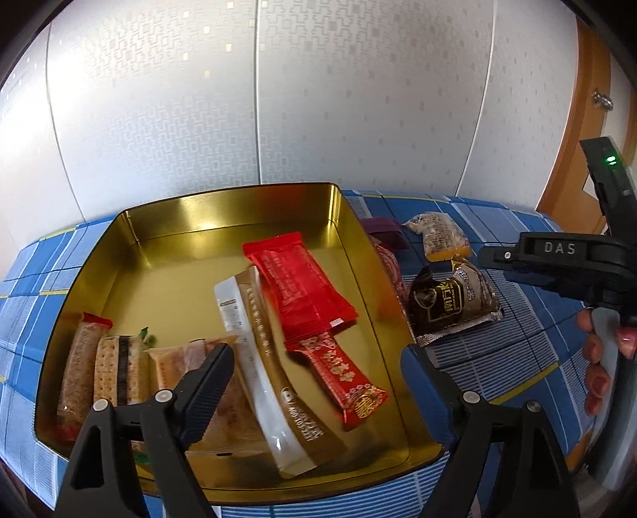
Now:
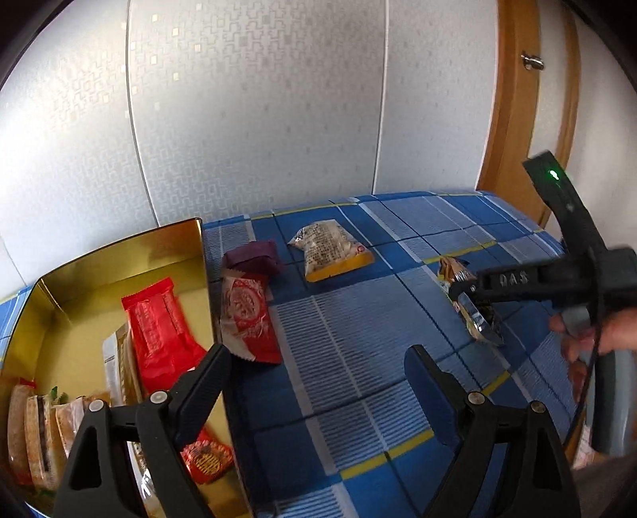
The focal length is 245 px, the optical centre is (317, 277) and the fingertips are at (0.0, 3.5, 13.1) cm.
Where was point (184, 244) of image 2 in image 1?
[309, 205]
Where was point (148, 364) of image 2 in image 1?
[289, 311]
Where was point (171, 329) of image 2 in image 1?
[315, 280]
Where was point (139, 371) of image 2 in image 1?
[277, 317]
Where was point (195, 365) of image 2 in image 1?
[342, 316]
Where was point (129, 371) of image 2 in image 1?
[266, 316]
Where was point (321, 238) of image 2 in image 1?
[439, 227]
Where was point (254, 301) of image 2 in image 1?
[393, 268]
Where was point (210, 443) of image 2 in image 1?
[371, 386]
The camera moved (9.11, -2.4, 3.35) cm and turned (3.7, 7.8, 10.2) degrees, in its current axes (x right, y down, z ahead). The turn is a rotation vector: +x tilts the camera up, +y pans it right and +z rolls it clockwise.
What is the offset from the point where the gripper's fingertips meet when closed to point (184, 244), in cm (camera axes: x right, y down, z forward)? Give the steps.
In image 1: (309, 205)
Lens distortion: too large to triangulate
Estimated depth ~ 24.5 cm
Right of the camera ~ -15.0 cm
Down from the camera ~ -3.7 cm
Offset = (right, down, depth) - fingertips = (-15.0, -3.7, 24.5) - (0.0, 3.5, 13.1) = (-15.0, -7.2, 11.4) cm
Between the fingers? no
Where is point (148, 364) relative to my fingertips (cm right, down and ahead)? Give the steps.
In image 1: (289, 311)
Lens distortion: too large to triangulate
Estimated depth ~ 15.0 cm
Right of the camera ~ -13.2 cm
Down from the camera ~ 6.9 cm
Offset = (right, down, depth) - fingertips = (-13.2, 6.9, 15.0) - (0.0, 3.5, 13.1) = (-13.2, 3.4, 1.9) cm
Between the fingers? no
